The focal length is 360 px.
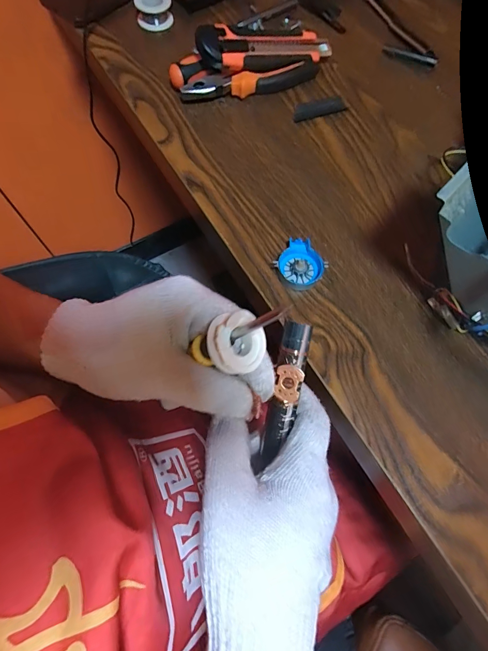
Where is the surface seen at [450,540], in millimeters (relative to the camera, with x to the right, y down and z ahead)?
(142, 148, 245)

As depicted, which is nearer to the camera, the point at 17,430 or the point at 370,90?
the point at 17,430

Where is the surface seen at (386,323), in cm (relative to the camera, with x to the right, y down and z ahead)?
(12.2, -0.2, 30.6)

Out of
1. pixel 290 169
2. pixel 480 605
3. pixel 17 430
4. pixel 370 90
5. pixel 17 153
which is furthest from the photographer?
pixel 17 153

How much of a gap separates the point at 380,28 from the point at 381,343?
0.420 meters

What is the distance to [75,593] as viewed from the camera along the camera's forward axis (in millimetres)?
180

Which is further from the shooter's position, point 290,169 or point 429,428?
point 290,169

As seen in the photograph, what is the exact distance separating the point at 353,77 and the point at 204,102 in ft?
0.584

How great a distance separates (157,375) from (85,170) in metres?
0.764

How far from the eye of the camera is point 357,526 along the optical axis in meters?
0.442

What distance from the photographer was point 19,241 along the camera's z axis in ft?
2.767

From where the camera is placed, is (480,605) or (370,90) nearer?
(480,605)

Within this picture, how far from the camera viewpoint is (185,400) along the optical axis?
0.213 m

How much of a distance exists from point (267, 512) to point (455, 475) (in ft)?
0.515

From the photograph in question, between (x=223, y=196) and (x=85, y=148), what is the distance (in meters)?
0.566

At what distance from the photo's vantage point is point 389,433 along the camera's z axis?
0.884 feet

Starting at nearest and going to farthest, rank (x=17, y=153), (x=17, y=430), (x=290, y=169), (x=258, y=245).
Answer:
(x=17, y=430)
(x=258, y=245)
(x=290, y=169)
(x=17, y=153)

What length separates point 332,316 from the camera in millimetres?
306

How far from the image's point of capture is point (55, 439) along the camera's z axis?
0.671 feet

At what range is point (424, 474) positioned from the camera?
260 mm

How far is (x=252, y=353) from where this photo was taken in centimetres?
20.2

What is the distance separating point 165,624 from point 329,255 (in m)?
0.299

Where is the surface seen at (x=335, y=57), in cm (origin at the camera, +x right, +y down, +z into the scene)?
(10.5, -30.9, 41.1)
